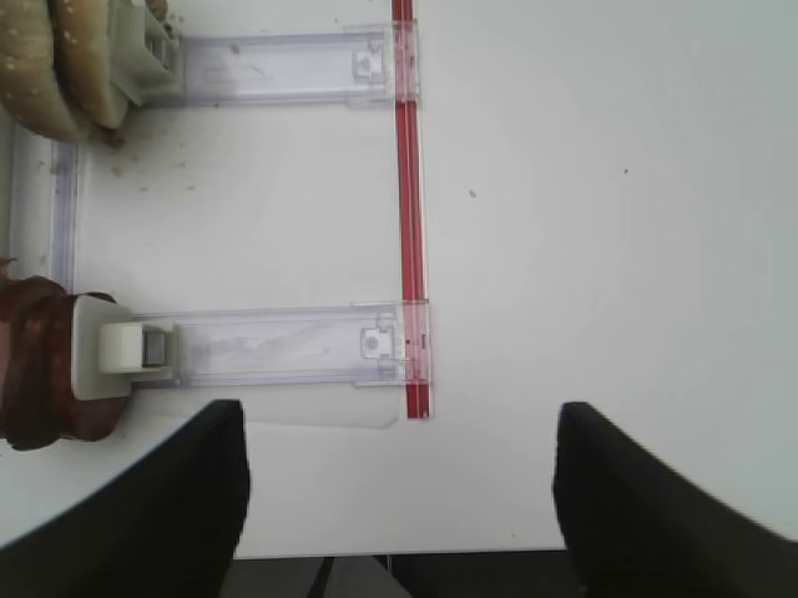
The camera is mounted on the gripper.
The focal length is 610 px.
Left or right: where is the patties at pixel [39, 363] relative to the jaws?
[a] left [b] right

[a]

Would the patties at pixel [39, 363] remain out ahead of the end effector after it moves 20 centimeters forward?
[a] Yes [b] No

[b]

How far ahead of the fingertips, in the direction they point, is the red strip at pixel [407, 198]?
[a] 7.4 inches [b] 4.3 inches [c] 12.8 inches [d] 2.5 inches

[a]

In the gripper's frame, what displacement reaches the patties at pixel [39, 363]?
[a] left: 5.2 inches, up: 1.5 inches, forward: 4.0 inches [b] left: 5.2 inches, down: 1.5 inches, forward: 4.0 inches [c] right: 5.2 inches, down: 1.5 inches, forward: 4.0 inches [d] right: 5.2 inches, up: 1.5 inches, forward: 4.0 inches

[b]

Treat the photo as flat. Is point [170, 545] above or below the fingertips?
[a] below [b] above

[a]

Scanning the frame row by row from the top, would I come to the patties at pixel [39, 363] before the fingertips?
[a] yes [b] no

[a]

